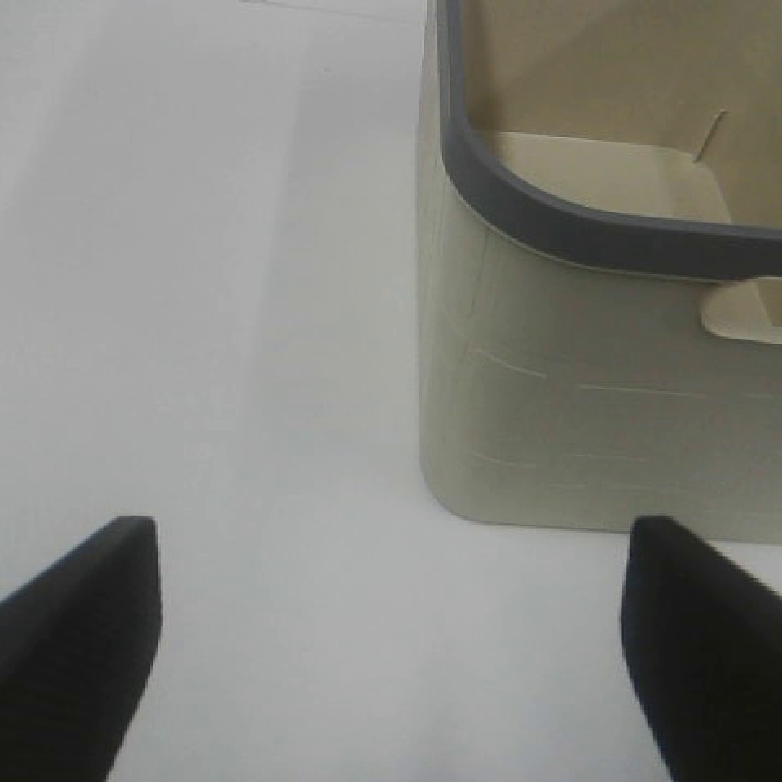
**would 43 centimeters of forward travel leave the gripper short of the beige bin at (639,409)
True or false?**
false

**How far left or right of the fingertips is the beige bin at (639,409) (cm)?**
right 10 centimeters

